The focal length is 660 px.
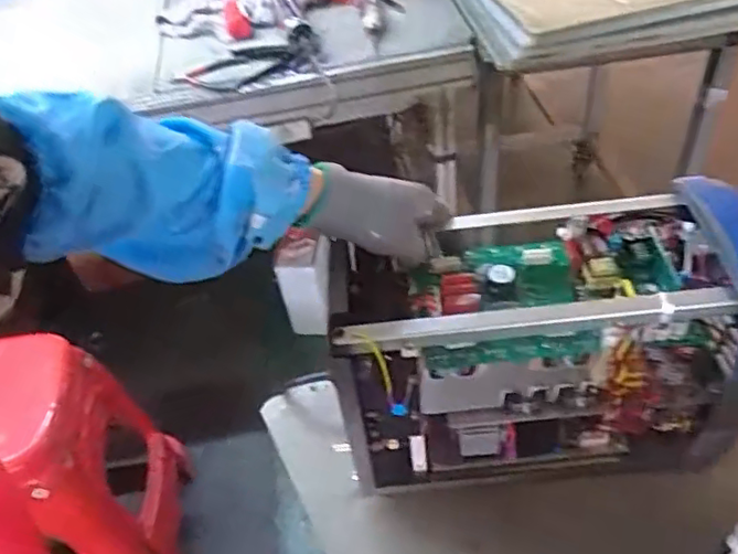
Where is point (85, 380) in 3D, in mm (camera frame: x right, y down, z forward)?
(-495, 180, 1161)

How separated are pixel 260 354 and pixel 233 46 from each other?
32.70 inches

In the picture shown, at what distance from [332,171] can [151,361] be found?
4.724ft

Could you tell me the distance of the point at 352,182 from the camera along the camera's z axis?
1.687 feet

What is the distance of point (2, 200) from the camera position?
35.5 centimetres

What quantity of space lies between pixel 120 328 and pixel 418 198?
4.914 feet

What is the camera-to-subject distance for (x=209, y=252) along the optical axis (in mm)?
481

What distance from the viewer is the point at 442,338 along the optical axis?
1.613 ft

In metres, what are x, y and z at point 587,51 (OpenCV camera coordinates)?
(0.368, -0.380, 1.093)

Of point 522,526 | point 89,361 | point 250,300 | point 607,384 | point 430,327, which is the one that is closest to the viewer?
point 430,327

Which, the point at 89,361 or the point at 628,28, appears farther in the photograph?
the point at 89,361

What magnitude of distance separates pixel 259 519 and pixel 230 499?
0.09m

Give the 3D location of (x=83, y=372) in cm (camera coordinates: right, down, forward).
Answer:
(-50.1, 16.7, 116.6)

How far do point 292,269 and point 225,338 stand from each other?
1.193ft

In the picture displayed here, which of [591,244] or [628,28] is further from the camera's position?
[628,28]

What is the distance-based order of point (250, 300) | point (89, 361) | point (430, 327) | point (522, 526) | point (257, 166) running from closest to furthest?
point (257, 166), point (430, 327), point (522, 526), point (89, 361), point (250, 300)

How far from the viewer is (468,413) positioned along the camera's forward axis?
23.11 inches

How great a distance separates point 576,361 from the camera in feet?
1.73

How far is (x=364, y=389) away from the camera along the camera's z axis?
0.56 m

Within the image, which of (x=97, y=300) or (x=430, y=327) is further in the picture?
(x=97, y=300)

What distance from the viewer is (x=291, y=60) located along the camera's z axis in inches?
49.37

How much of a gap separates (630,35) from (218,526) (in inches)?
50.28

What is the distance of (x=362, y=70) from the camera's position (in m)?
1.27
